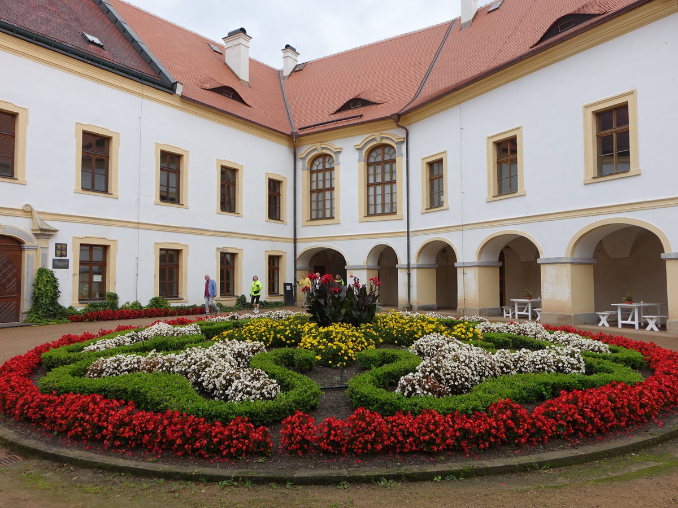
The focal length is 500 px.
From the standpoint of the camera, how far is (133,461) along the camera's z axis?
4480 millimetres

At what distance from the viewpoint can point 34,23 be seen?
52.1 feet

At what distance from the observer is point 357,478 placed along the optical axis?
4148 mm

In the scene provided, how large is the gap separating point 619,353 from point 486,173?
35.8 ft

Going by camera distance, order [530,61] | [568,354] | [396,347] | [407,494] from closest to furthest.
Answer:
1. [407,494]
2. [568,354]
3. [396,347]
4. [530,61]

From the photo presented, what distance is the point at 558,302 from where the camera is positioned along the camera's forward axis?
15.4m

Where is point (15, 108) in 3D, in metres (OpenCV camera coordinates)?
(-9.70, -4.36, 14.98)

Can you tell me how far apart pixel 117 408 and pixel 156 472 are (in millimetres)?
1217

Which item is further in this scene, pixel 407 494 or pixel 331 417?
pixel 331 417

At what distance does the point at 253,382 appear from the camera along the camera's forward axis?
6004 mm

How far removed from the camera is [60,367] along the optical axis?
23.4 feet

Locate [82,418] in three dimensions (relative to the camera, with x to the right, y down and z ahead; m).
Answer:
(-2.59, 1.66, 5.04)

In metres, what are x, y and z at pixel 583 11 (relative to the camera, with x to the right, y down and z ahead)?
(7.69, -7.63, 15.71)

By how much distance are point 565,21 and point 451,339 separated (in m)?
13.1

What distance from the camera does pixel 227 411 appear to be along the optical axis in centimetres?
499

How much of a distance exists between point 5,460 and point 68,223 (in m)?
13.0

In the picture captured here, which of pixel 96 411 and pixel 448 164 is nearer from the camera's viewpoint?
pixel 96 411

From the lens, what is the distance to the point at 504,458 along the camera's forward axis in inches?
178

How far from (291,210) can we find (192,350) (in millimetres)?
17532

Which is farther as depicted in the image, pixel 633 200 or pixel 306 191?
pixel 306 191

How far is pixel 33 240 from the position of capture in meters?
15.2

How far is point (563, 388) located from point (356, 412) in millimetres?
3010

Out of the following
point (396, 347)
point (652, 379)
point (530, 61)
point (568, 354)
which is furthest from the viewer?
point (530, 61)
